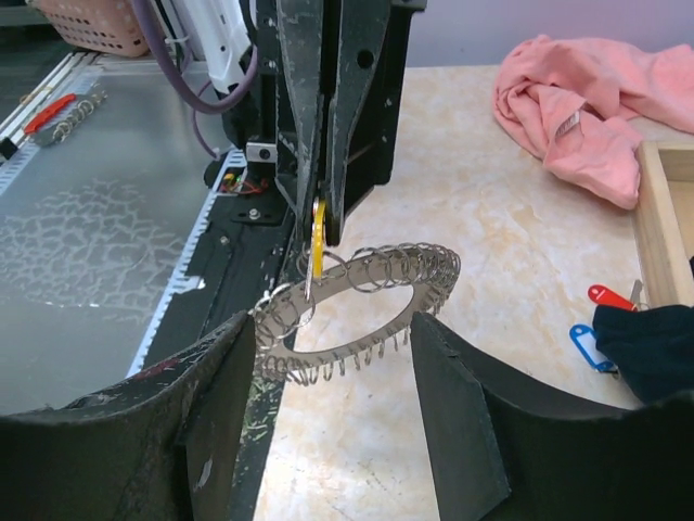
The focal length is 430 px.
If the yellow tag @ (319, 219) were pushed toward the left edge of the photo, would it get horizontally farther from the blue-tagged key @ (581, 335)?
yes
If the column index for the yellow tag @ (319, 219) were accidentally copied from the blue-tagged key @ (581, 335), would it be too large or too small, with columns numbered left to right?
too large
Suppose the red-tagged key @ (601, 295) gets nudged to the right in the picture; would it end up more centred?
no
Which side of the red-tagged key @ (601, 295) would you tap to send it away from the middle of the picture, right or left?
left
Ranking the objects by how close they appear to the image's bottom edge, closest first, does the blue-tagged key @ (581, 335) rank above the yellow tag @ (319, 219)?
yes
